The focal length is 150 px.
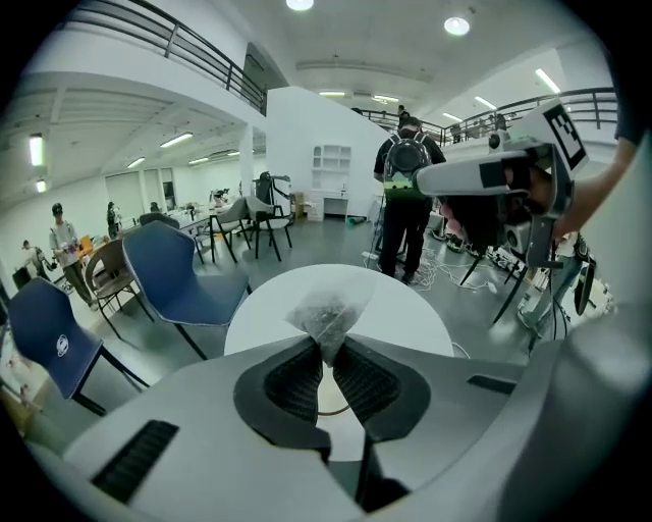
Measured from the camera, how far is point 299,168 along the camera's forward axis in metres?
4.206

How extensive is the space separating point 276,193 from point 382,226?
8.830ft

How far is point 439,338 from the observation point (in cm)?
32.5

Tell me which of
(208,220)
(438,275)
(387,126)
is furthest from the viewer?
(387,126)

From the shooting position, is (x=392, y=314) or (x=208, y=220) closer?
(x=392, y=314)

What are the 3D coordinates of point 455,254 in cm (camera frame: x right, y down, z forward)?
(256.8, -3.1, 257.0)

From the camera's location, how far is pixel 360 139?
3.742 meters

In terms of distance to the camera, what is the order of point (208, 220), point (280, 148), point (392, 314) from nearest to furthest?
point (392, 314), point (208, 220), point (280, 148)

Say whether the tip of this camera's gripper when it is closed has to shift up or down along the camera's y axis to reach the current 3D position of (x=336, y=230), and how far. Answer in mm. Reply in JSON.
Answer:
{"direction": "up", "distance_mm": 635}

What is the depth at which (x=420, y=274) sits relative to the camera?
6.362 feet

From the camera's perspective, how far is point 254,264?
6.706 ft

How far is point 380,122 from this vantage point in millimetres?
4885

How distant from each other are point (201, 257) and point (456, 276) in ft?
12.498

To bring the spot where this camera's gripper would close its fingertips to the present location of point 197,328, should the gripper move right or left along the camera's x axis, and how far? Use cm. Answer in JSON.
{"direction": "left", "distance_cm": 121.3}

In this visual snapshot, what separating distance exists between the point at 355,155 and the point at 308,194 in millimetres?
1781

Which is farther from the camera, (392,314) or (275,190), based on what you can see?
(275,190)

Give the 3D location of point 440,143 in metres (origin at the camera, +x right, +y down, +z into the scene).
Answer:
(4.803, -4.806, 4.798)

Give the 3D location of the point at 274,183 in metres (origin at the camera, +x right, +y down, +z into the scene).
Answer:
(-1.206, -1.657, 3.205)

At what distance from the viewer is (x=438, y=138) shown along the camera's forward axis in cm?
475.7

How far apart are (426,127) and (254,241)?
7761 mm

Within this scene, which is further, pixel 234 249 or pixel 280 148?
pixel 280 148

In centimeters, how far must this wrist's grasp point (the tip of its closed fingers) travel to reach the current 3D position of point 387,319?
35.0

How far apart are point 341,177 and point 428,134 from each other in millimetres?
4820

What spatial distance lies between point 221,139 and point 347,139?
458.2cm

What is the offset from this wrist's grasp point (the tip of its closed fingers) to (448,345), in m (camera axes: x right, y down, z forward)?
(0.303, 0.177, 0.193)

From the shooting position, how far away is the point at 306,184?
4.377m

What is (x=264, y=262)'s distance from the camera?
2.104 m
